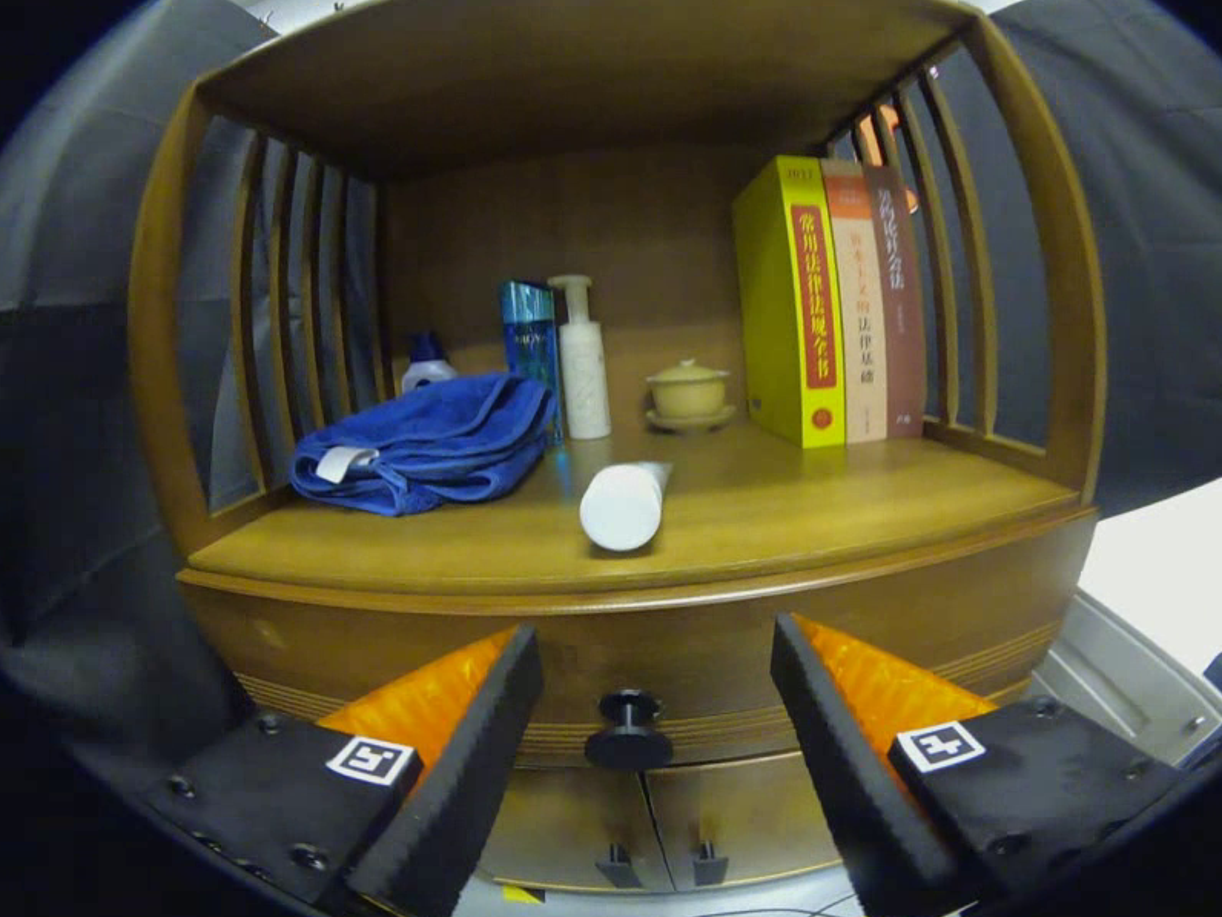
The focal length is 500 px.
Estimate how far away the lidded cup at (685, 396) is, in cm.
51.2
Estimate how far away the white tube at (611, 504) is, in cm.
24.1
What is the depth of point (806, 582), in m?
0.21
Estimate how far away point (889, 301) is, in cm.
38.7
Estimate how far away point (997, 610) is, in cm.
21.6
